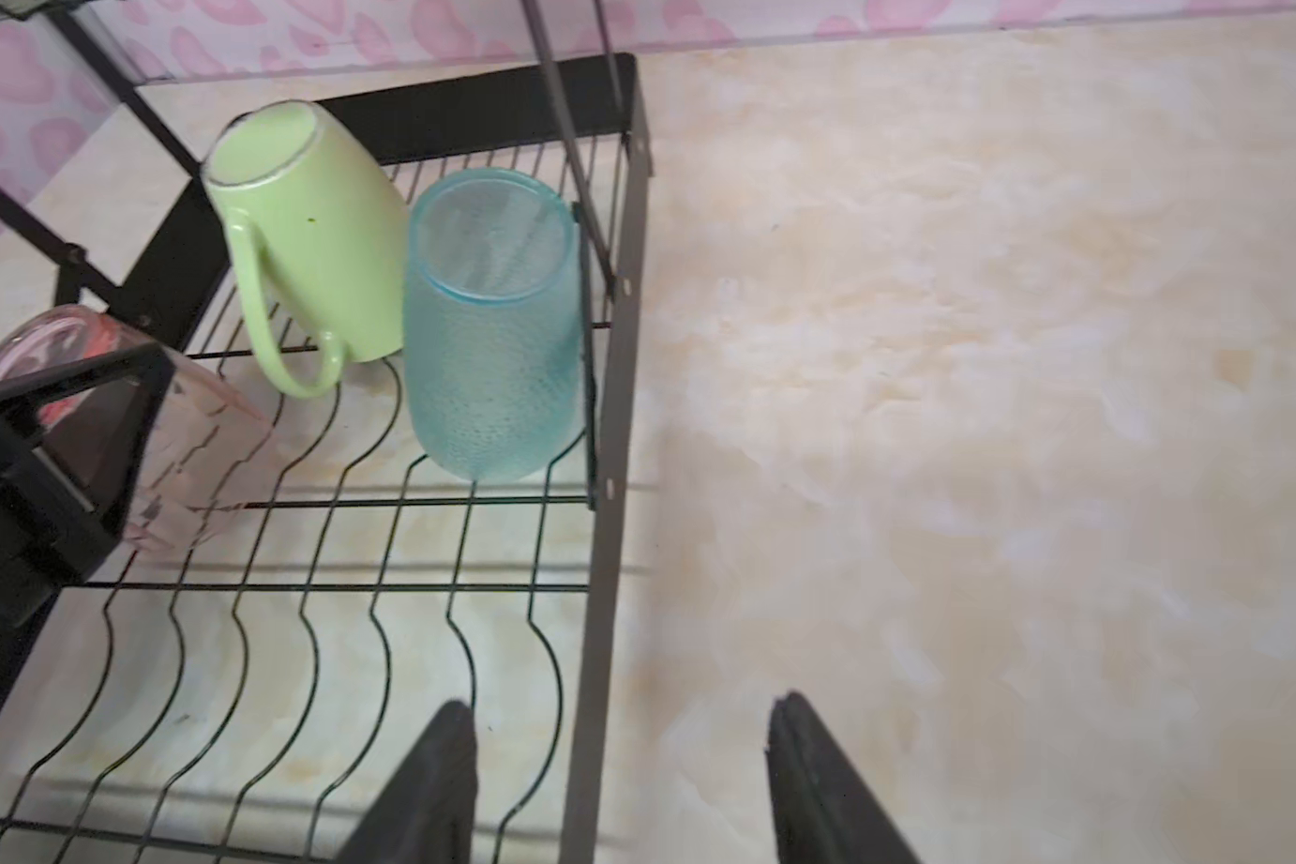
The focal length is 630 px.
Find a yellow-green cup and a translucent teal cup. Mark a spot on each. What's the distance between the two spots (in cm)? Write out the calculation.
Yellow-green cup: pixel (305, 201), depth ≈ 27.3 cm
Translucent teal cup: pixel (492, 322), depth ≈ 20.6 cm
Offset across the image ≈ 10.9 cm
Depth offset = 27.3 - 20.6 = 6.7 cm
Distance = √(offset across the image² + depth offset²) = √(10.9² + 6.7²) = 12.8 cm
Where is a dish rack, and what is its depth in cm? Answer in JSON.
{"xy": [204, 705], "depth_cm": 28.5}
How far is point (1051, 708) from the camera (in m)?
0.220
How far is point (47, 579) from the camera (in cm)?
21.2
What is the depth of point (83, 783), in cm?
27.8
